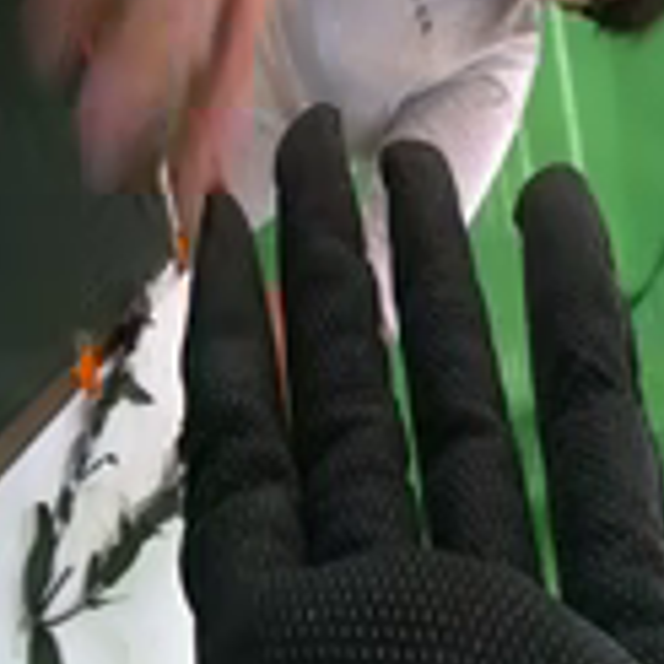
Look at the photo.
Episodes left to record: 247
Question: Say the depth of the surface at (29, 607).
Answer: 8.9in

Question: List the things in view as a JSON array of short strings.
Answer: ["black textured glove", "blurry bare hand", "pale whitish object", "green surface with light lines", "dark leafy sprig with orange parts", "white surface", "dark grey area"]

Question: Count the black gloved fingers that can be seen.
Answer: There are four black gloved fingers in view.

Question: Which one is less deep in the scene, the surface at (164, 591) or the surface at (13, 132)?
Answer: the surface at (13, 132)

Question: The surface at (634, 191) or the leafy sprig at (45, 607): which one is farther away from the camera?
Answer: the surface at (634, 191)

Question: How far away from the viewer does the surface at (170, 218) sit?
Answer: 15.0in

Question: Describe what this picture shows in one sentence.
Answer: A close-up, blurry view shows a dark textured glove in front of a pale object, a green surface and a plant-like pattern or sprig on white, with a bare hand at the top left.

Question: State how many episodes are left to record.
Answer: 247 episodes

